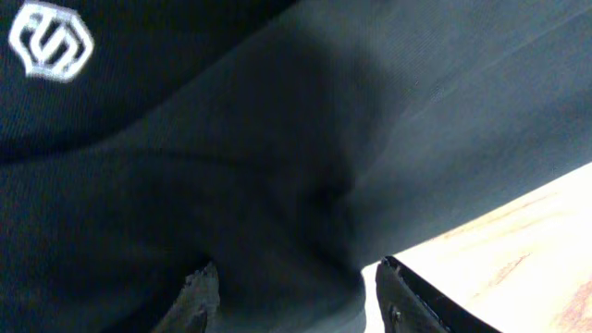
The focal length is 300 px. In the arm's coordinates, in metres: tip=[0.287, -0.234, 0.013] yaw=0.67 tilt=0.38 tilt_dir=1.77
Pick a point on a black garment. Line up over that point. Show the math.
Black garment: at (389, 114)
Spot straight below the gripper: (290, 260)
Offset right in the picture ≈ 0.035 m
Offset up in the picture ≈ 0.050 m
Picture right, in the arm's axes = (cos(yaw), sin(yaw)) = (cos(0.67), sin(0.67)) = (0.784, 0.621)
Picture up, in the arm's axes = (-sin(yaw), cos(yaw)) = (-0.621, 0.784)
Move = offset right × picture right + offset up × picture up = 0.035 × (0.784, 0.621) + 0.050 × (-0.621, 0.784) = (-0.004, 0.061) m
Target = tip + move = (0.287, -0.234) + (-0.004, 0.061) = (0.283, -0.173) m
Length of the move = √((-0.004)² + 0.061²) = 0.061 m
Lined up before moving (within 0.02 m)? 0.061 ≥ 0.02, so no
